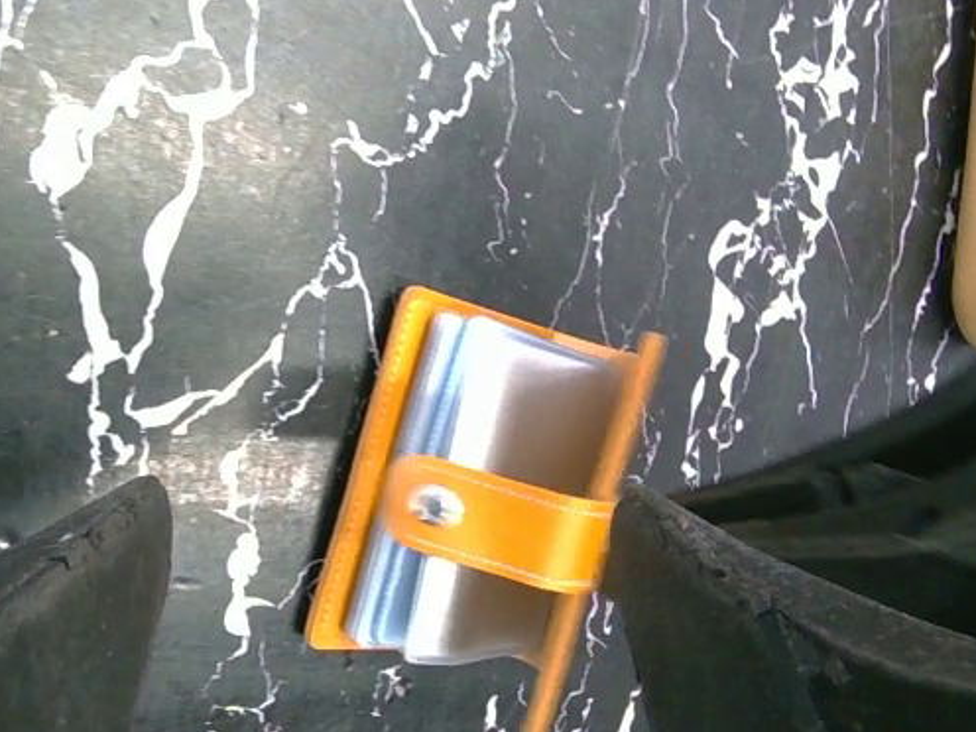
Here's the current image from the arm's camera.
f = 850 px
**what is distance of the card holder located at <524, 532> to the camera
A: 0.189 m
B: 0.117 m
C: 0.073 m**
A

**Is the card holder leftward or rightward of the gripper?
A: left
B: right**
B

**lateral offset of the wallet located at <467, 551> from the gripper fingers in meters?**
Right by 0.017 m

